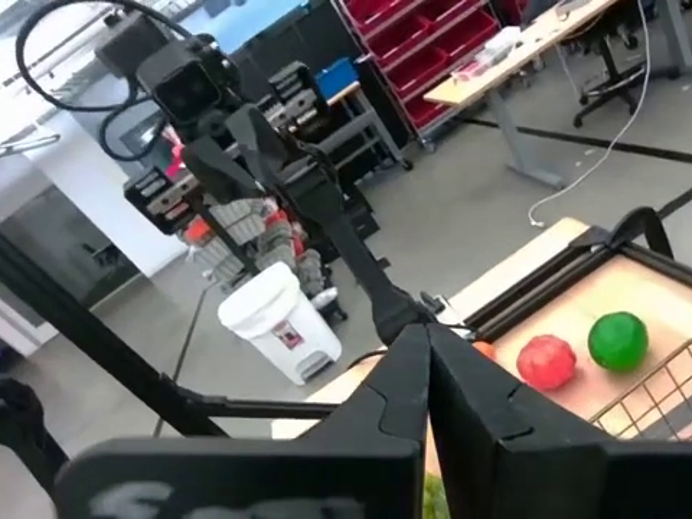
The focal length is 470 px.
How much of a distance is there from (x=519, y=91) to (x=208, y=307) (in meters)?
3.691

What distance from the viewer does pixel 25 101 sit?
4.521 meters

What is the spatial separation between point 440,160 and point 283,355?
99.43 inches

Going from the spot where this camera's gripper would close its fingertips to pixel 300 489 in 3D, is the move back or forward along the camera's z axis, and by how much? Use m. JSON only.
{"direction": "back", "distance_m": 0.072}

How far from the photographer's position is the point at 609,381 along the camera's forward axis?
1.909 feet

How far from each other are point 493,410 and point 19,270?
2.299ft

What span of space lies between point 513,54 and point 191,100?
255.3 cm

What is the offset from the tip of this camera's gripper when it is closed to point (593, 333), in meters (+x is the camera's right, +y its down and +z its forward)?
(0.304, 0.078, 0.474)

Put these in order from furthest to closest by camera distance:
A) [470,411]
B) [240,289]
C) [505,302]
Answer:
[240,289], [505,302], [470,411]

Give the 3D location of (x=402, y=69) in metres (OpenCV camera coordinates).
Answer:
(0.530, -1.746, 4.257)

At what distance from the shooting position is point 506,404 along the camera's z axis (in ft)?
0.212

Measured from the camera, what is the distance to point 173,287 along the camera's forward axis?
581.9 centimetres

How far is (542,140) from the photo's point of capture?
10.757 feet

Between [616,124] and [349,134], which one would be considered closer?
[616,124]

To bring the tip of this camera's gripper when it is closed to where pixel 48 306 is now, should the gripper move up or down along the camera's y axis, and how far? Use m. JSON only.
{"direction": "down", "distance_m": 0.042}

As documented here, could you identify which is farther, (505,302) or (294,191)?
(505,302)

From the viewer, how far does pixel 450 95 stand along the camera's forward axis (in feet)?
8.622

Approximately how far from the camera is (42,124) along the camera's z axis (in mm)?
5142

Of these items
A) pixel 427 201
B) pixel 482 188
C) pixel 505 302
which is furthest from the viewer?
pixel 427 201

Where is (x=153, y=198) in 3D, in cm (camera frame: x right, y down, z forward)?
(-15.7, -5.0, 39.3)

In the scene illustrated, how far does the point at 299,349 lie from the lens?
2.521m

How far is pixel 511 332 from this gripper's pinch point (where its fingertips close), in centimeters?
70.9

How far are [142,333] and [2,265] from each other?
500.6 centimetres

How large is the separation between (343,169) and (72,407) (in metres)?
3.556

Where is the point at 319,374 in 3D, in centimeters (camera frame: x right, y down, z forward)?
(-14.4, 63.9, 260.8)

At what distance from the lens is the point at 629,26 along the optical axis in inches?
110.80

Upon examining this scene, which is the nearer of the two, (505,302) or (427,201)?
(505,302)
